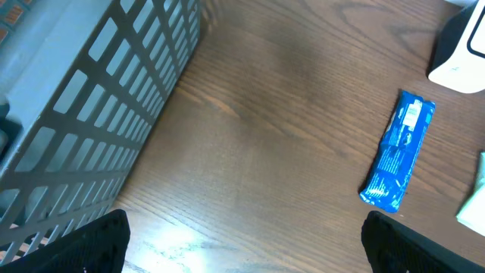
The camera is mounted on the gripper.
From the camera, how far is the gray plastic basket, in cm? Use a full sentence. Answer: The gray plastic basket appears at a camera distance of 14.5 cm.
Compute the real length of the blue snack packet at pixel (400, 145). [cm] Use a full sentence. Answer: End to end, the blue snack packet at pixel (400, 145) spans about 18.5 cm.
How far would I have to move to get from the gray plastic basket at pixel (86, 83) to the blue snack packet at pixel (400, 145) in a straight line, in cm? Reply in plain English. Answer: Straight-line distance, the gray plastic basket at pixel (86, 83) to the blue snack packet at pixel (400, 145): 40.4 cm.
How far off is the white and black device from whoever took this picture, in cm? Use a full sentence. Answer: In this image, the depth of the white and black device is roughly 37.4 cm.
